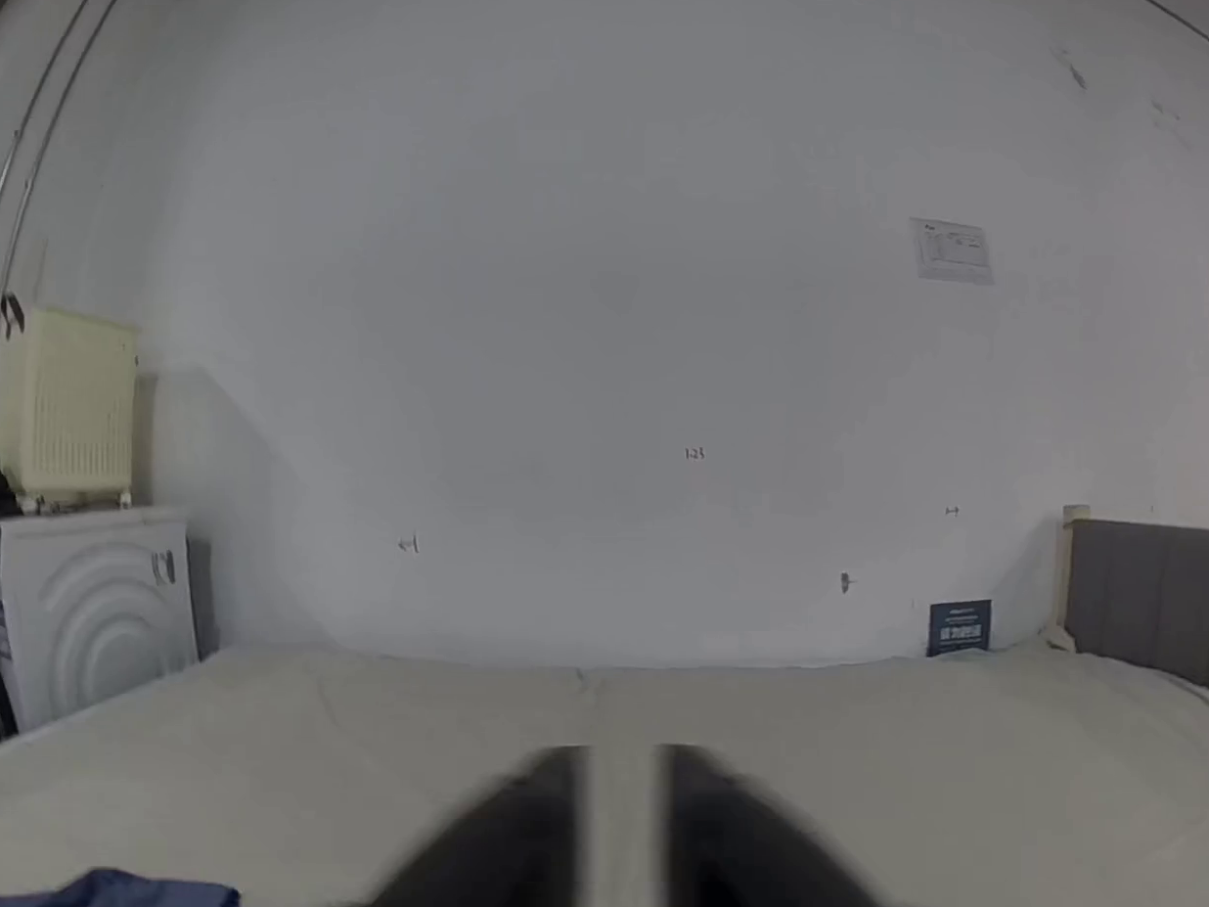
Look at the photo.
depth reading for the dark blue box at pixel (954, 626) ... 1.148 meters
